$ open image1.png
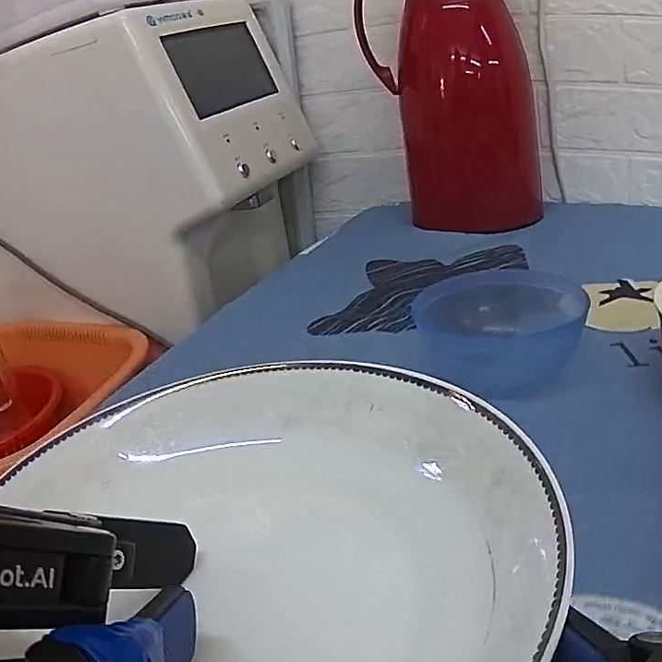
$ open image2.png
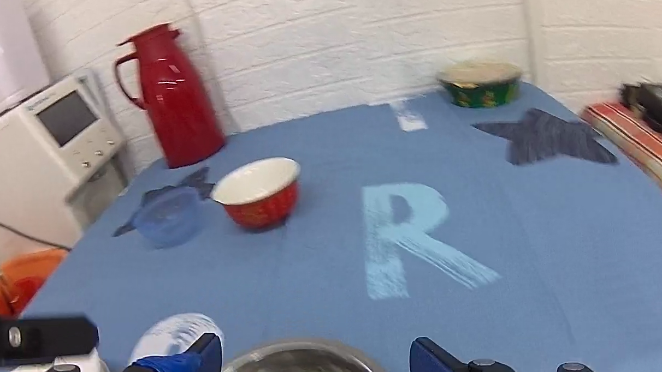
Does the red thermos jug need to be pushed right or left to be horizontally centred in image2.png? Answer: right
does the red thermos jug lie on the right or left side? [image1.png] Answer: right
